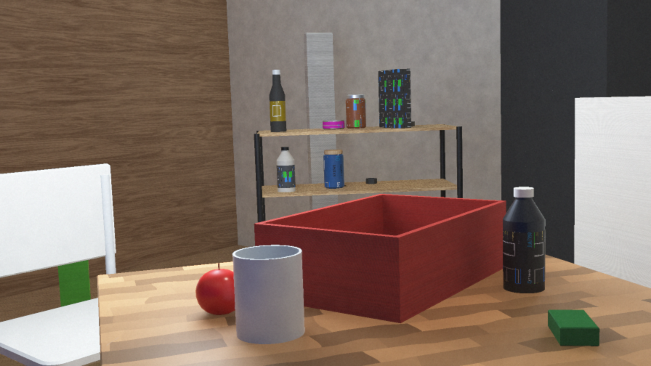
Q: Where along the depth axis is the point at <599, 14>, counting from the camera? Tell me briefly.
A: I'd estimate 2.108 metres.
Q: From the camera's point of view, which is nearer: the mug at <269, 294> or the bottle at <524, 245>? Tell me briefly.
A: That would be the mug.
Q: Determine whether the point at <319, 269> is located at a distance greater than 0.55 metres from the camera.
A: yes
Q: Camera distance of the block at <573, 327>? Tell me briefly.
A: It's 0.881 metres away.
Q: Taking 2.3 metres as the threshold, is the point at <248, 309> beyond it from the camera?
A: no
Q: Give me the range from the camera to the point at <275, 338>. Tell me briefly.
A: I'd estimate 0.930 metres.
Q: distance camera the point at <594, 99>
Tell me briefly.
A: Its depth is about 1.577 metres.
